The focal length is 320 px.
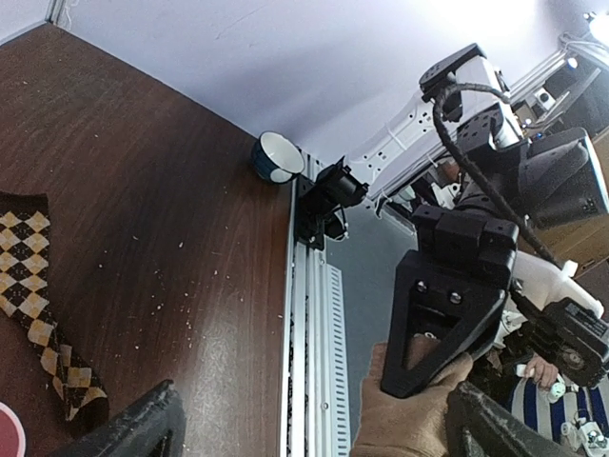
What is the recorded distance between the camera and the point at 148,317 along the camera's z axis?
0.346m

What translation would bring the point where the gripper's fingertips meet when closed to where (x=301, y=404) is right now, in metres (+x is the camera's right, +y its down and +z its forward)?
(-0.018, 0.183, 0.324)

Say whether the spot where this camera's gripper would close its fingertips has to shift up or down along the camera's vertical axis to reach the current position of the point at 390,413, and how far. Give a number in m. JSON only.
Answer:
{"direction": "down", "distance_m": 0.027}

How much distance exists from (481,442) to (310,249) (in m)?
0.551

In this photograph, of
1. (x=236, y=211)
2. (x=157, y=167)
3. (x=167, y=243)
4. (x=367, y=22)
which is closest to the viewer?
(x=167, y=243)

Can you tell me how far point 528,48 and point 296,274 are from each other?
30.80 inches

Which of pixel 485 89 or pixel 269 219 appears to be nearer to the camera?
pixel 485 89

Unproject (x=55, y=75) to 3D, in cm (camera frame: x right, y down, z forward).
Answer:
(-46.8, -29.6, 40.1)

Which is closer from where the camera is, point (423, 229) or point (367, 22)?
point (423, 229)

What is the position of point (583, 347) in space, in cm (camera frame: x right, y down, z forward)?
(14.0, 5.6, 11.8)

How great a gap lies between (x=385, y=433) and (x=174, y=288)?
0.345m

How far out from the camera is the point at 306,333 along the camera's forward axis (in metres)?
0.500

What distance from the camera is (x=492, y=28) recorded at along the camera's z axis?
0.559m

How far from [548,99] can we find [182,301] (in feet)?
3.007

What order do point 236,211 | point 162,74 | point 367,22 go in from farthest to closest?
point 162,74 > point 367,22 > point 236,211

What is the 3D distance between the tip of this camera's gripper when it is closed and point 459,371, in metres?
0.090

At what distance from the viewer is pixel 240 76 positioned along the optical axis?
2.193 feet

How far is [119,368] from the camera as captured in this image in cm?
28.9

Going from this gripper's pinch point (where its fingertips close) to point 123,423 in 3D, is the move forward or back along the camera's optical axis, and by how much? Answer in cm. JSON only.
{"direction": "back", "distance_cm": 3.0}

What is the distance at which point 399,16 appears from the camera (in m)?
0.564

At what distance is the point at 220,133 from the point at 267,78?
18.0cm

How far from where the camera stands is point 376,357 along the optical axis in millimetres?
165

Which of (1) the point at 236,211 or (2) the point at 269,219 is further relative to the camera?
(2) the point at 269,219

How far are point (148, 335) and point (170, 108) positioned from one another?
0.455 metres

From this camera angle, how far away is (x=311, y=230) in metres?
0.625

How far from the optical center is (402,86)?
2.262ft

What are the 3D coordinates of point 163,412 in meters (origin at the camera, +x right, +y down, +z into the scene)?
(-0.046, 0.054, 0.082)
